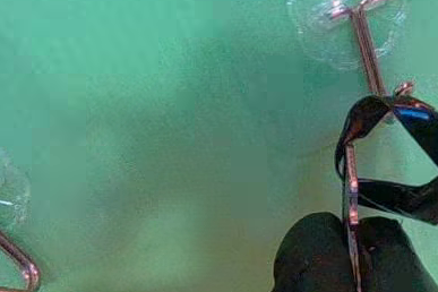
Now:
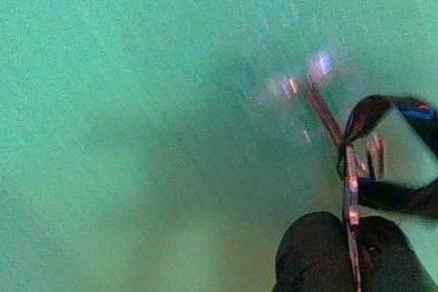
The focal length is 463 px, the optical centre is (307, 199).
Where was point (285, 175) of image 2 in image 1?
[325, 102]
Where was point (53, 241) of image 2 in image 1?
[89, 153]
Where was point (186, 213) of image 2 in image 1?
[223, 134]
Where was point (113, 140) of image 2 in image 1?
[160, 51]
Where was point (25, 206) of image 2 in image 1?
[65, 113]
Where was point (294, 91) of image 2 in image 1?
[343, 14]
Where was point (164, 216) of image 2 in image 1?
[202, 136]
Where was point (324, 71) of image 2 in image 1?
out of view
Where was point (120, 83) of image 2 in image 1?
out of view
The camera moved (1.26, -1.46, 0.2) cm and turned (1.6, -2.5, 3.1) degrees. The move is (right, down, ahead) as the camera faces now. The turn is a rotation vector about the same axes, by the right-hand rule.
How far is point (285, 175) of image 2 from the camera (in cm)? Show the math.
Match in image 1: (325, 102)
Lens distortion: small
With the camera's turn undone = (325, 102) rotated by (-1.6, 2.5, -3.1) degrees = (340, 114)
Disparity in y = 114 − 175 = -61 px
Pixels from centre = 114 − 199 = -85 px
Depth = (focal length × move down − pixels from centre × move ahead) / disparity = (463 × (-1.46) − (-85) × 0.2) / (-61) = (-675.98 − (-17)) / (-61) = -658.98 / (-61) = 10.8 cm
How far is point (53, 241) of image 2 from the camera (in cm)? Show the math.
Match in image 1: (89, 153)
Lens distortion: small
With the camera's turn undone = (89, 153) rotated by (-1.6, 2.5, -3.1) degrees = (112, 178)
Disparity in y = 178 − 241 = -63 px
Pixels from centre = 178 − 199 = -21 px
Depth = (focal length × move down − pixels from centre × move ahead) / disparity = (463 × (-1.46) − (-21) × 0.2) / (-63) = (-675.98 − (-4.2)) / (-63) = -671.78 / (-63) = 10.7 cm
